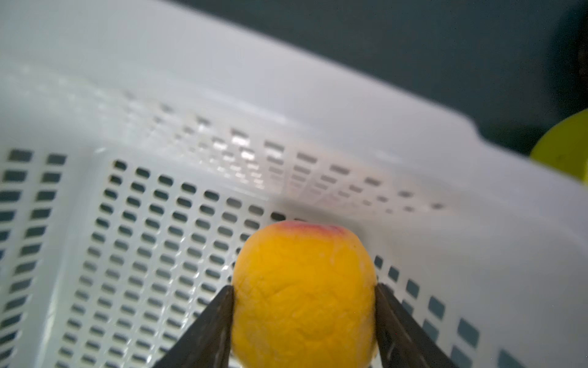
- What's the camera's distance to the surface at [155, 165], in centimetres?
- ~13.9 cm
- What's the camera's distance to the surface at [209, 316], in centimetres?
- ~7.8 cm
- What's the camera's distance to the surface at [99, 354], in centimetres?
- ~14.3 cm
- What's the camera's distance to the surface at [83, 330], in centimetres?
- ~14.2 cm
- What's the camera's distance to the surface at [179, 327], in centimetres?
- ~14.6 cm
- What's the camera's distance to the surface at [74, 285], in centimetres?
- ~13.8 cm
